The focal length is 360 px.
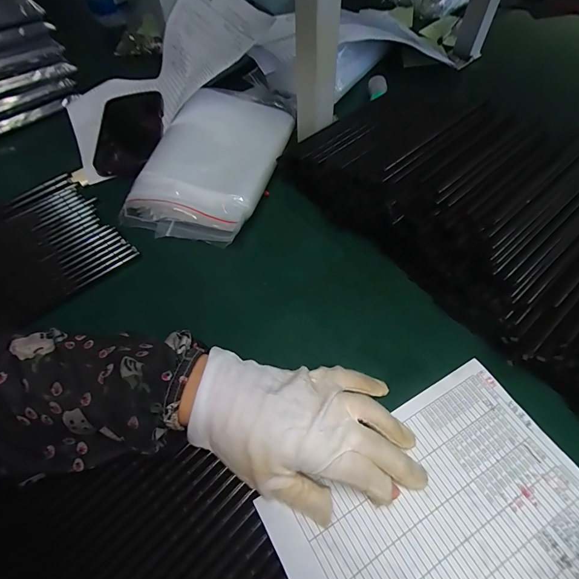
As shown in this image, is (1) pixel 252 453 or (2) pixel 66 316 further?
(2) pixel 66 316

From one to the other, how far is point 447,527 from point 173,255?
32.1 centimetres

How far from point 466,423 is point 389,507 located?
0.086 m

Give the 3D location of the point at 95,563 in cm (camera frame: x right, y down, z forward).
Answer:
(-12.5, 17.6, 22.3)

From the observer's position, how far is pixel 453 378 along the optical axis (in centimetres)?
28.7

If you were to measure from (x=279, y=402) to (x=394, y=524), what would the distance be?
0.367 feet

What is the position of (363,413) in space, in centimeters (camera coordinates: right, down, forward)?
(5.0, 8.5, 24.2)

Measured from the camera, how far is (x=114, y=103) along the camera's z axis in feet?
1.666

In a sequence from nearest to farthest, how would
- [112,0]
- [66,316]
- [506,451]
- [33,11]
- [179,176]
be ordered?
1. [506,451]
2. [66,316]
3. [179,176]
4. [33,11]
5. [112,0]

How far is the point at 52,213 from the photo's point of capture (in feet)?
1.292

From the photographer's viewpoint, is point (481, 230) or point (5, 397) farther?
point (481, 230)

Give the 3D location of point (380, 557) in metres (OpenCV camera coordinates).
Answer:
(0.057, 0.168, 0.219)

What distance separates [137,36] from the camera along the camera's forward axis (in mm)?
622

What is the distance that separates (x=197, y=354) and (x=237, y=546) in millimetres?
148

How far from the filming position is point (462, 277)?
0.294 m

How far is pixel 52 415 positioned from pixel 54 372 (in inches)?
1.03

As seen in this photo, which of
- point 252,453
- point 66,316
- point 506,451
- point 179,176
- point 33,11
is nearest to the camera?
point 252,453

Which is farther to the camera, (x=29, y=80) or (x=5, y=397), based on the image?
(x=29, y=80)

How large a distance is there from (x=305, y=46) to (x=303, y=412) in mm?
340

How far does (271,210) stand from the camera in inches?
15.64

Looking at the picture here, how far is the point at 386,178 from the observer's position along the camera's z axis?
0.322 m

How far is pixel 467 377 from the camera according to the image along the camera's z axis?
287 mm

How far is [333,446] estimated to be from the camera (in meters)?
0.217
